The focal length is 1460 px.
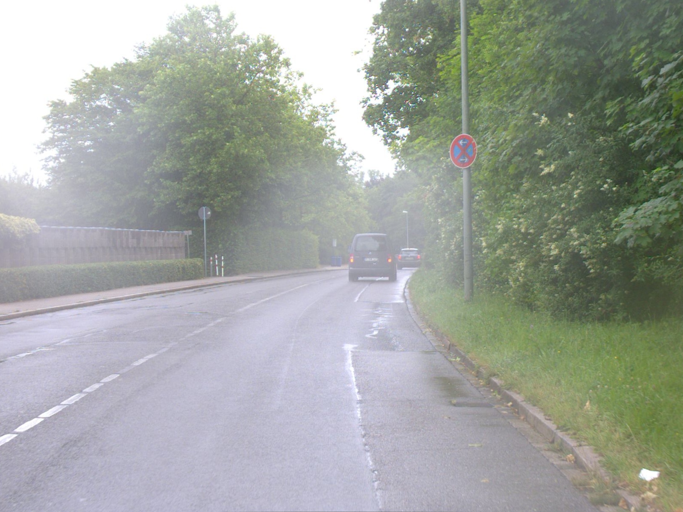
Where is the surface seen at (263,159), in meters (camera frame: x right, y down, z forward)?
(-3.85, -4.75, 72.22)

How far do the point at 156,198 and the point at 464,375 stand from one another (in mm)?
60449

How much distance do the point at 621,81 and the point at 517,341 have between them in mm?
3611

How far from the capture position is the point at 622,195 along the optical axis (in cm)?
1817

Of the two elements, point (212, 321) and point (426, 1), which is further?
point (426, 1)

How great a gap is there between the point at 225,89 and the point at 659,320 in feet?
179

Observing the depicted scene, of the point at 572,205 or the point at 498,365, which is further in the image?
the point at 572,205

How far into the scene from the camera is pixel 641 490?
8.53 m

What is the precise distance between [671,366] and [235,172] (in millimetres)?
60352

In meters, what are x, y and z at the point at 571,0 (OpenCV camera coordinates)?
(2.98, -3.30, 19.01)

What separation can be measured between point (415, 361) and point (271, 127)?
5651 cm

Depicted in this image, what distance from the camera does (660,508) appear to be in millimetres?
7962

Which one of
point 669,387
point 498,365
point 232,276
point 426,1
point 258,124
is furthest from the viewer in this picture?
point 258,124

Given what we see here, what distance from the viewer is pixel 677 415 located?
9.96 metres

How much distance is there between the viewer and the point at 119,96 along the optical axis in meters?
77.9

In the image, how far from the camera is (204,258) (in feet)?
205

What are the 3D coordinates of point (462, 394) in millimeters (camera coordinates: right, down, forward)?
(1159, 1321, 14044)

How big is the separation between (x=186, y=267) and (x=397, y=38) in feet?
42.0

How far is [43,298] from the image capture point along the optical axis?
129 ft

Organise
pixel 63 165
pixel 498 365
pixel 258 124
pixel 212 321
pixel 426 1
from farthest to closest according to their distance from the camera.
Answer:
pixel 63 165
pixel 258 124
pixel 426 1
pixel 212 321
pixel 498 365

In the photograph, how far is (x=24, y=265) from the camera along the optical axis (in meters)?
38.2

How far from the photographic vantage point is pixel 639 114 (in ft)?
57.3
